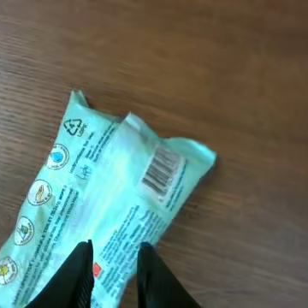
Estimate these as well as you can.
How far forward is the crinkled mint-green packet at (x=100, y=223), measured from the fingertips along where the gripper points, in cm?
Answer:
Around 3.5 cm forward.
